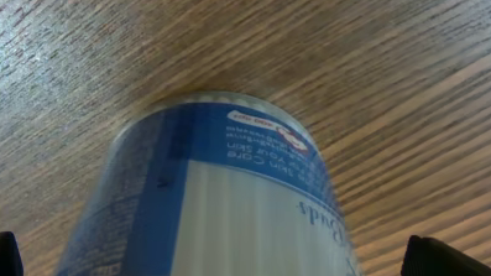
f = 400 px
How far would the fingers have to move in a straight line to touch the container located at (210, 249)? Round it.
Roughly 3 centimetres

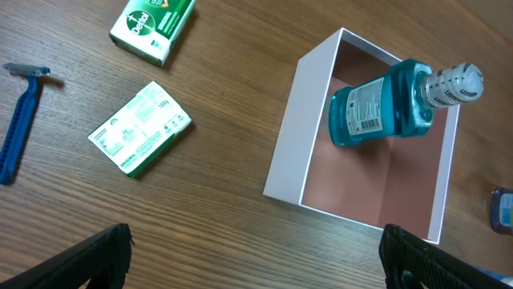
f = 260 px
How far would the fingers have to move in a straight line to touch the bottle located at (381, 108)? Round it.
Roughly 23 centimetres

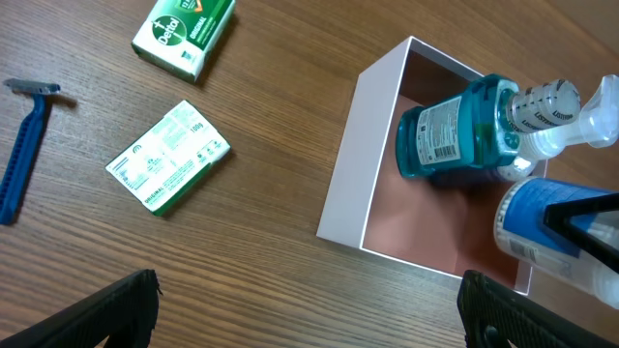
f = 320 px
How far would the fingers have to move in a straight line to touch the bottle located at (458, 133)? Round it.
Roughly 23 centimetres

